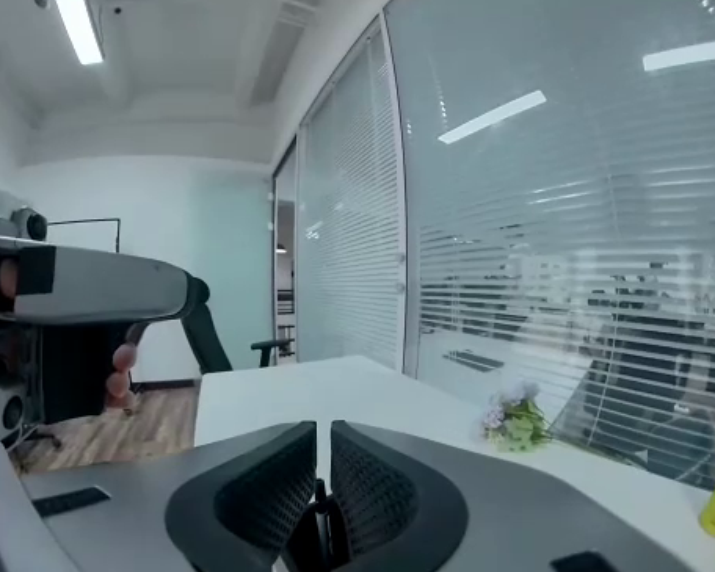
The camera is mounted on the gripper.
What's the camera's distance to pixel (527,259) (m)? It's 0.450 m away.
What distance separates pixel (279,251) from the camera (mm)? Its depth is about 2456 mm.
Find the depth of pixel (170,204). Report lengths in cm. Estimated at 189.8 cm.
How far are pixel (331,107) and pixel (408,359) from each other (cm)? My estimate is 140.8 cm.
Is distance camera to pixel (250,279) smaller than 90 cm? no
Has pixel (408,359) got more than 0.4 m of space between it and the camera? yes
